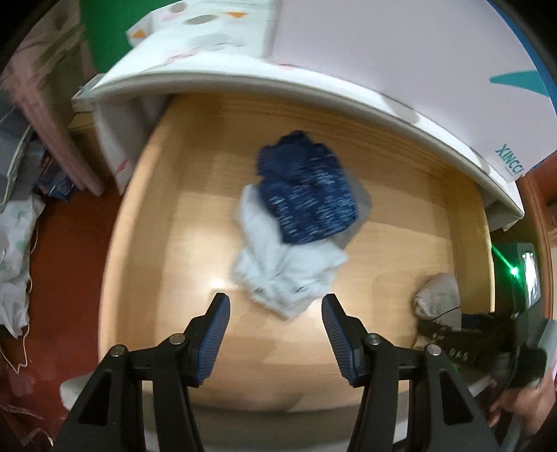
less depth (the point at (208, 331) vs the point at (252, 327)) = point at (208, 331)
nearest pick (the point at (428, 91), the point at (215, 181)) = point at (428, 91)
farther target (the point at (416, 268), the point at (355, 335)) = point at (416, 268)
